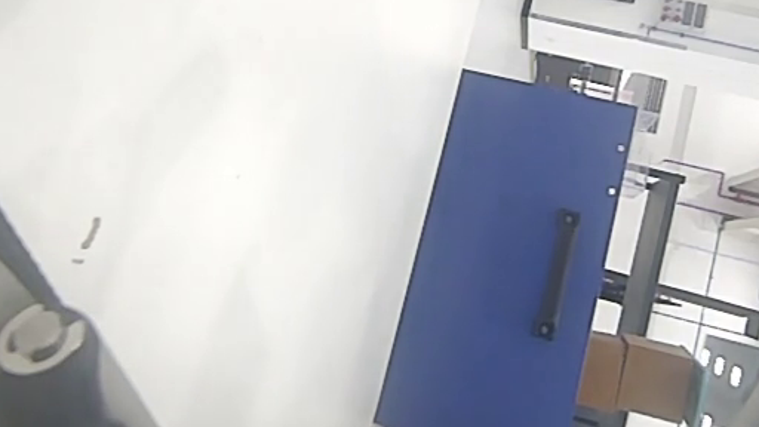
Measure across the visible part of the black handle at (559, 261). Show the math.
Physical size ≈ 14.0 cm
Edge pixels: (542, 339), (571, 210)
Size in the image = √((571 - 542)² + (339 - 210)²) = 132 px
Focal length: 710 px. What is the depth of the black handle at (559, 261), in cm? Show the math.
Depth = focal length × physical size / size in the image = 710 × 14.0 / 132 = 75.3 cm
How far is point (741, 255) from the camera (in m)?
7.575
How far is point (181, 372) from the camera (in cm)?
23.8
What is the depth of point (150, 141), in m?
0.187
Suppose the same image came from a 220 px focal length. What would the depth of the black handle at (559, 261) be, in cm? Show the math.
Depth = focal length × physical size / size in the image = 220 × 14.0 / 132 = 23.3 cm
